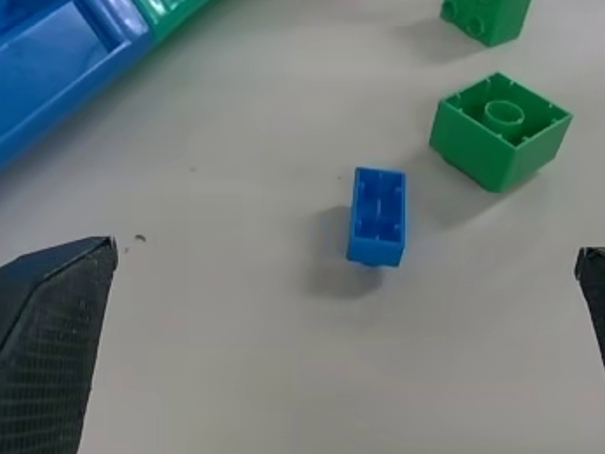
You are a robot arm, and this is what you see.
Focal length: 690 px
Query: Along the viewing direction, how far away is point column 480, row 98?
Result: Approximately 22.8 centimetres.
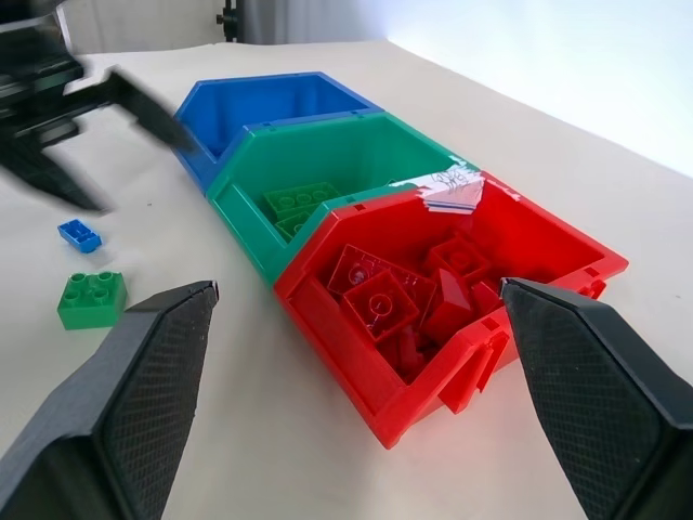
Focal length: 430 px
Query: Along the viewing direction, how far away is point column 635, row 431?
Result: Approximately 6.1 centimetres.
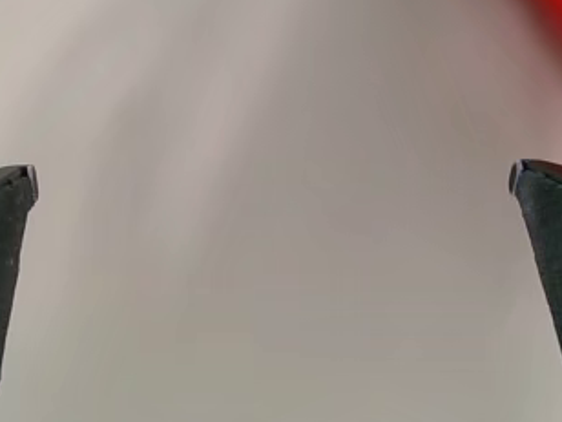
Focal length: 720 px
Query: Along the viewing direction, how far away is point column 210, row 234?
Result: Approximately 17.3 centimetres.
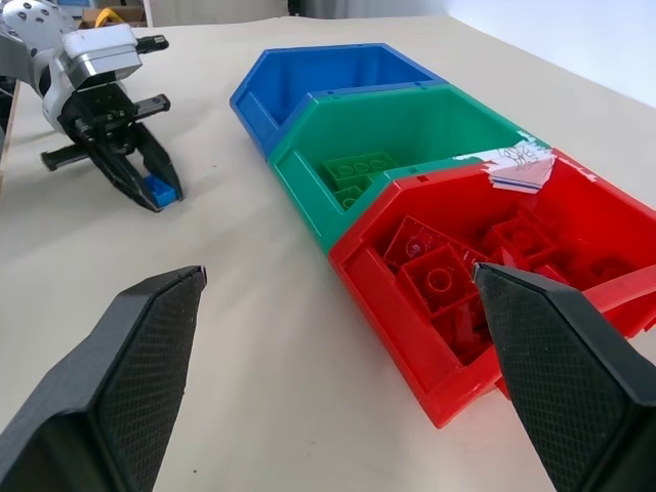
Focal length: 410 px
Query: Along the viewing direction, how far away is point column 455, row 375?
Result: Approximately 18.7 centimetres.
